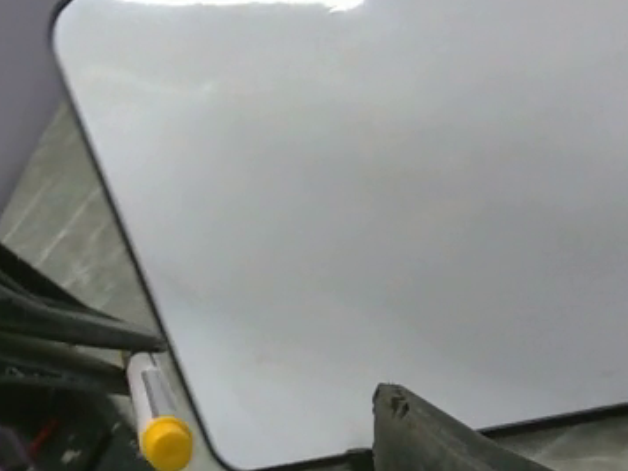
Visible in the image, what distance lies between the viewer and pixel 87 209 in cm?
70.1

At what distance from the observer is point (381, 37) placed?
0.350m

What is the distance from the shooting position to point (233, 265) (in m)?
0.411

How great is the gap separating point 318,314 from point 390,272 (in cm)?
4.6

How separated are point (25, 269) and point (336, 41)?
185mm

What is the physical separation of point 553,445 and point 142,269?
23.8 centimetres

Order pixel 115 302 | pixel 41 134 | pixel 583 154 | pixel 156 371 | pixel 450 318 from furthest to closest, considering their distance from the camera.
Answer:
pixel 41 134 > pixel 115 302 > pixel 450 318 > pixel 583 154 > pixel 156 371

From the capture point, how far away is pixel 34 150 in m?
0.849

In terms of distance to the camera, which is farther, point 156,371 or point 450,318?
point 450,318

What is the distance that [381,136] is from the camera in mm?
359

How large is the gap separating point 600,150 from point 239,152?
0.167 meters

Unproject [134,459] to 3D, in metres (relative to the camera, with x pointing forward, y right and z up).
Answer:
(0.540, -0.131, -0.165)

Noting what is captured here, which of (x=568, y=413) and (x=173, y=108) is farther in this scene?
(x=173, y=108)

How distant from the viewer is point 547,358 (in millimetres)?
342

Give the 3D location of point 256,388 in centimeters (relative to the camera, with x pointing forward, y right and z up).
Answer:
(42.0, -3.2, -8.5)

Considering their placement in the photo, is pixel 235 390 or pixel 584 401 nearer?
pixel 584 401

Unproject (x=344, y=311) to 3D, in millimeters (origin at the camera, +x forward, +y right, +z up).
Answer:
(385, 14, -38)

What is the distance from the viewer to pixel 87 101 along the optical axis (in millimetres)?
440

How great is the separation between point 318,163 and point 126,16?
0.139m

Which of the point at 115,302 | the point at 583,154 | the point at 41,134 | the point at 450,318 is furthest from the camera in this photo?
the point at 41,134

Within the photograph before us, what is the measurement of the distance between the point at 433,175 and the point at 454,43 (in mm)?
55

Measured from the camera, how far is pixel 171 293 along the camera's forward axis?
43.6cm

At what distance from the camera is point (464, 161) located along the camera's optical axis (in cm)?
34.4
